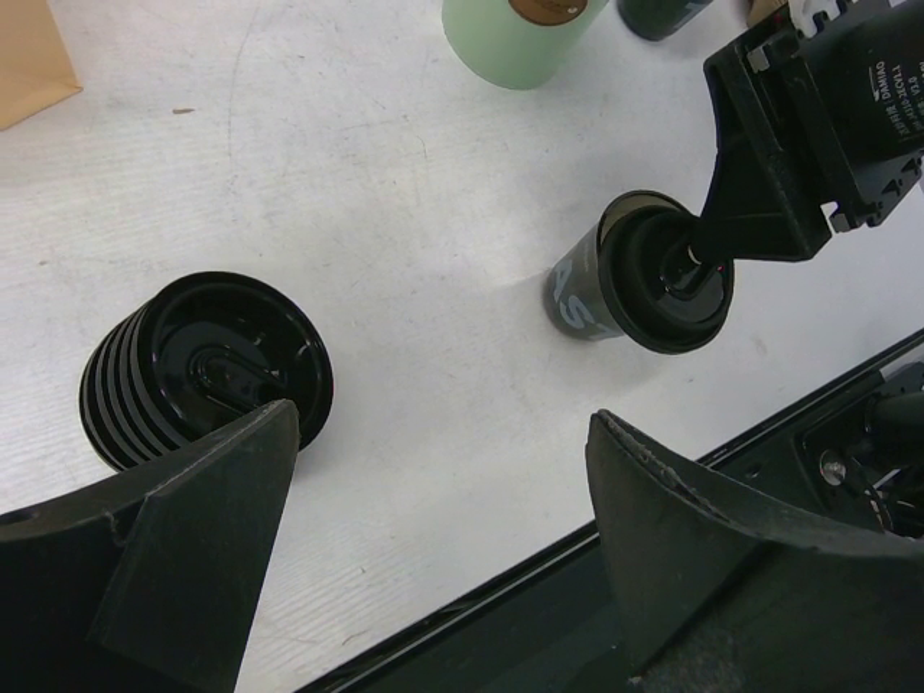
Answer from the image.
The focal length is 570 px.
> Suppose a camera move to centre the lid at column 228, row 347 is too large. Which side of centre will the lid end up on, right or left?
right
> Suppose the picture were reflected as in a mirror. Where would the gripper sit relative to the lid, right or left?
left
